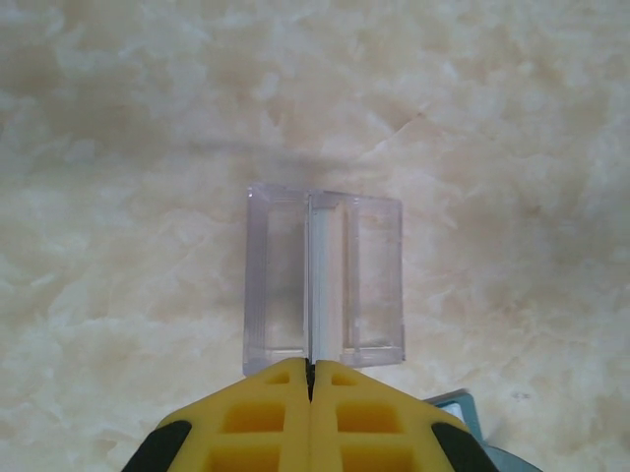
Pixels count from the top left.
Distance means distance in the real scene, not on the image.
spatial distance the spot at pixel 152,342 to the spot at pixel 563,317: 324 millimetres.
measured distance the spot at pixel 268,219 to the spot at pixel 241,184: 31 millimetres.
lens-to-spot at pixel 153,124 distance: 263 millimetres.
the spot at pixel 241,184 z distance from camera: 272 millimetres.
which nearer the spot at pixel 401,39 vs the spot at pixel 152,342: The spot at pixel 152,342.
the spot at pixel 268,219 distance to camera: 273 millimetres.
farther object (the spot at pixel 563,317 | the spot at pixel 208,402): The spot at pixel 563,317.
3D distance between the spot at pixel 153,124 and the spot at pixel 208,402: 238 millimetres.
